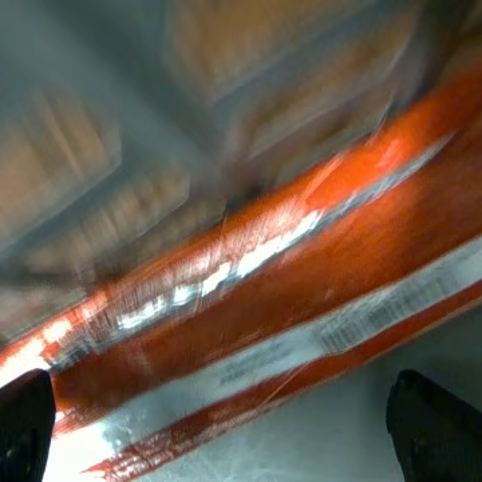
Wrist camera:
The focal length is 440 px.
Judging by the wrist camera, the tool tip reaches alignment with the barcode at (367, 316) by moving up.
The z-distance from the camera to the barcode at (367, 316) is 83 mm.
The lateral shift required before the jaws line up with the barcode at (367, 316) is 30 mm to the right.
